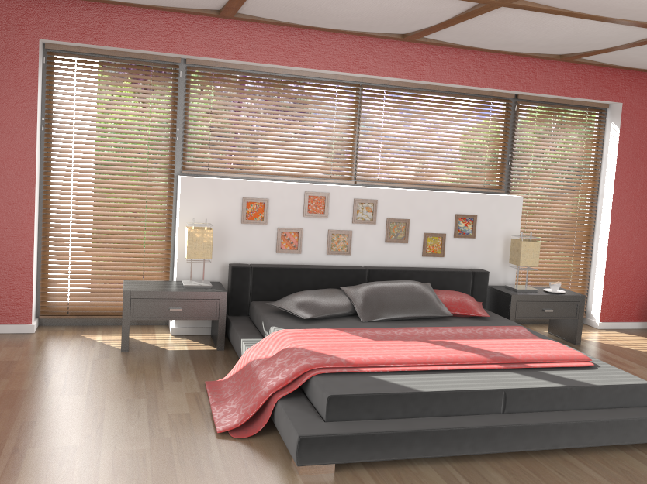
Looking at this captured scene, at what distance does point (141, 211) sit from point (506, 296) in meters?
2.98

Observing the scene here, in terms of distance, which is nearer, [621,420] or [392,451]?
[392,451]

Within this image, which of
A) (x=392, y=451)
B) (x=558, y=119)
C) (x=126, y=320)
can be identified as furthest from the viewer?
(x=558, y=119)

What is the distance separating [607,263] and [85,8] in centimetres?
493

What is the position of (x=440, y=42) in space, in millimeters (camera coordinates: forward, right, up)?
(5316, 910, 1554)

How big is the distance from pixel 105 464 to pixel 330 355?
4.00 ft

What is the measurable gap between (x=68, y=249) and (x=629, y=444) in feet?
13.2

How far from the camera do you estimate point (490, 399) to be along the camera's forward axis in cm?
340

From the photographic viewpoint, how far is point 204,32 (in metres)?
5.12

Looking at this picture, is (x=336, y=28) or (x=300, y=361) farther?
(x=336, y=28)

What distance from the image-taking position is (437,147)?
5933mm

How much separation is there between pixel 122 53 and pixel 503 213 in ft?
11.0

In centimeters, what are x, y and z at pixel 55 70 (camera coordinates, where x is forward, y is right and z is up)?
(510, -198, 127)

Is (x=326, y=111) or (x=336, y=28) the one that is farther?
(x=326, y=111)

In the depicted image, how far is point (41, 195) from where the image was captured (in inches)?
203

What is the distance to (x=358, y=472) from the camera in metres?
3.10

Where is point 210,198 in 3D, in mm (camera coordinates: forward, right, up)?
(5191, -848, 327)

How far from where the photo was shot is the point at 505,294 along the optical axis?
5.59 metres

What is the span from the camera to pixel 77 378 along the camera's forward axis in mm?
4136

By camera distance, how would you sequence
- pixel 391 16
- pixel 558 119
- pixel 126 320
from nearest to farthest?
pixel 391 16
pixel 126 320
pixel 558 119

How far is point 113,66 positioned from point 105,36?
1.00ft

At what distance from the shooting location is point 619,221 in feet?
20.8

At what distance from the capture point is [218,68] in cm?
538
